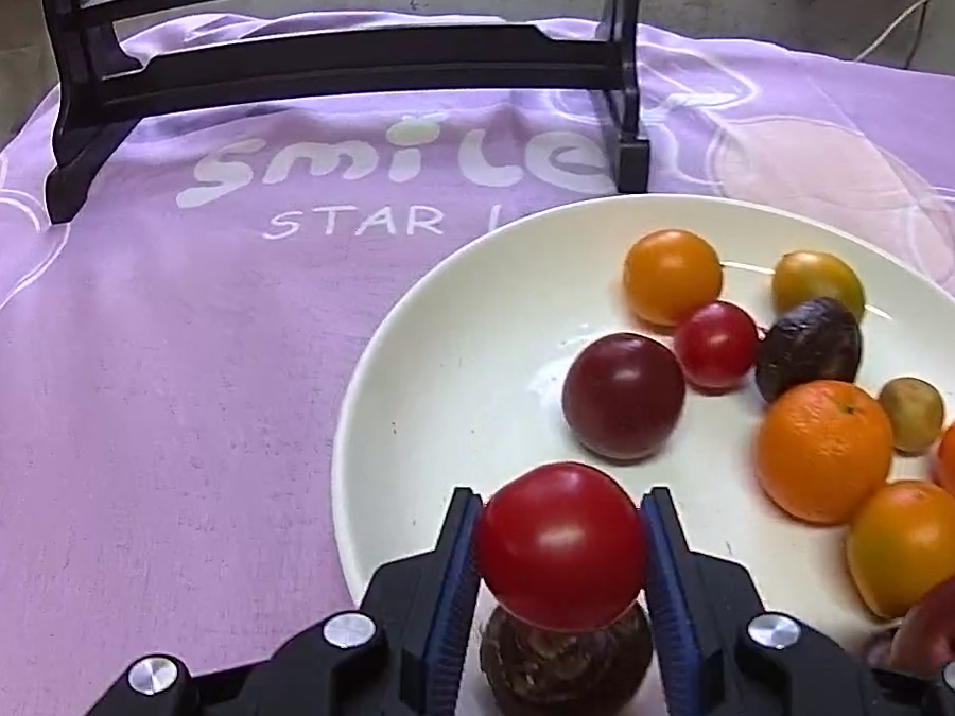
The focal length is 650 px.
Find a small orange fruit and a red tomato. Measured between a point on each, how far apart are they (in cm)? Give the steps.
Small orange fruit: at (671, 275), depth ≈ 23.8 cm
Red tomato: at (558, 542), depth ≈ 10.2 cm
Difference in the image plane ≈ 7.2 cm
Depth difference = 23.8 - 10.2 = 13.6 cm
Distance = sqrt(difference in the image plane^2 + depth difference^2) = sqrt(7.2^2 + 13.6^2) = 15.4 cm
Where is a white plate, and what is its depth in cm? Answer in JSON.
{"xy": [452, 399], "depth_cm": 21.6}
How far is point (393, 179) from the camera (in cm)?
31.6
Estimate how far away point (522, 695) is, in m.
0.136
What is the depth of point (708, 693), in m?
0.072
